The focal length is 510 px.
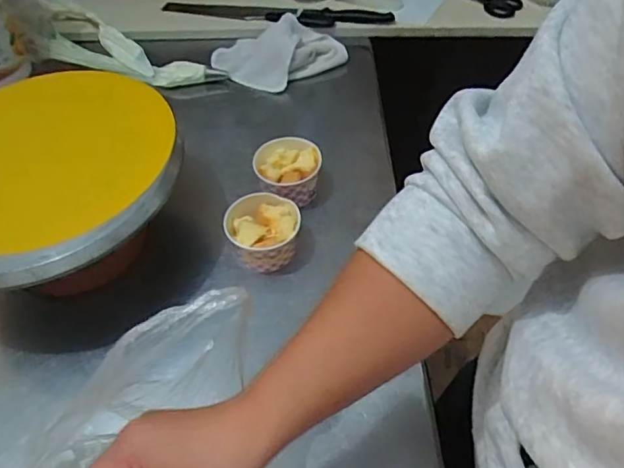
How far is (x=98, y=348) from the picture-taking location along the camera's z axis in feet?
1.716

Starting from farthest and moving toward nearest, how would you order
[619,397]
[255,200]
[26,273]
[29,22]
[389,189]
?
[29,22]
[389,189]
[255,200]
[26,273]
[619,397]

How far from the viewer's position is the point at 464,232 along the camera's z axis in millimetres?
297

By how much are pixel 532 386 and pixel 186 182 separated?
0.509 m

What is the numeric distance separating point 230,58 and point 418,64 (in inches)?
12.64

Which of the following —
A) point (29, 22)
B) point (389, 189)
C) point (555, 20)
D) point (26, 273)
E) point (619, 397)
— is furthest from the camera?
point (29, 22)

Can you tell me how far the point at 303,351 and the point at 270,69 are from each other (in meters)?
0.607

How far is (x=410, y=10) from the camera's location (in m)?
0.908

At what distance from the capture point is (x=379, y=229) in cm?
31.6

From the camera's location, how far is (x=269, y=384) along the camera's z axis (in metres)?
0.302

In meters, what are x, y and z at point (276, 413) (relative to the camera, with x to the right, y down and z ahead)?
(-0.021, 0.103, 0.294)

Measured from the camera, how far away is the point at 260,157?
2.115 feet

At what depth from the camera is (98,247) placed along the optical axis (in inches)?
17.55

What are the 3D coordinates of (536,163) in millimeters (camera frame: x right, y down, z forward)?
(111, -35, 261)

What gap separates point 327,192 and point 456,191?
1.216ft

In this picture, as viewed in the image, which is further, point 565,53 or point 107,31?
point 107,31

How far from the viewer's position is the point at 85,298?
570 millimetres

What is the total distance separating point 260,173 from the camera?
614mm

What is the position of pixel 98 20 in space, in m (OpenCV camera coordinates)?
(-0.363, -0.362, 0.858)

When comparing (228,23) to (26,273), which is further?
(228,23)

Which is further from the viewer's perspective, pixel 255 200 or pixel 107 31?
pixel 107 31

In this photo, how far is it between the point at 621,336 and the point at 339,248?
0.365 m

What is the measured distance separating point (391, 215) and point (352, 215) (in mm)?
322
